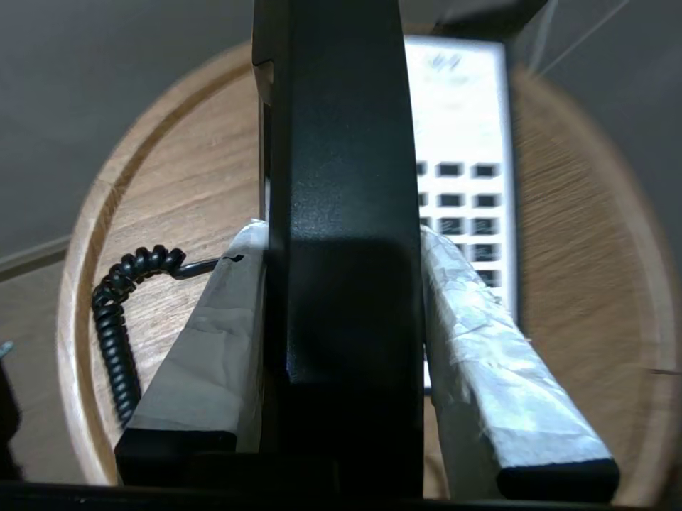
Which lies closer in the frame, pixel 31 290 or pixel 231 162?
pixel 231 162

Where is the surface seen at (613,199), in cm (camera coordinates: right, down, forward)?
(18.3, -3.8, 32.5)

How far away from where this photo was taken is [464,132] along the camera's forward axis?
0.262 metres

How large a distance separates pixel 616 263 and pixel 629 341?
5.1 centimetres

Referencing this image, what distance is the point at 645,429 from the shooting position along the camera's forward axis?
0.300m

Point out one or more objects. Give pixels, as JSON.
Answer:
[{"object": "cord", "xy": [115, 333]}]

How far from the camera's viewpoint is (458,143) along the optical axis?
262 millimetres

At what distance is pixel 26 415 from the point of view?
748mm

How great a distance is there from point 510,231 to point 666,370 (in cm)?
14.5

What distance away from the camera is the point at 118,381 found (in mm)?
250

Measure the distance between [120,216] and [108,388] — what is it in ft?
0.336

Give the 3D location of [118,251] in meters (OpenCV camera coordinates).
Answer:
(-0.135, -0.002, 0.268)

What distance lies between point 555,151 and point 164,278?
0.889ft

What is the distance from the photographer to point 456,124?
10.31 inches

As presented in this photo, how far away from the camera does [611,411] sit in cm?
30.3

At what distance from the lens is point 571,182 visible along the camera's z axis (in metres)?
0.323

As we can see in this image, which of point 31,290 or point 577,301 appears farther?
point 31,290

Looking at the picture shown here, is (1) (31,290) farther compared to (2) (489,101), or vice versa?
(1) (31,290)
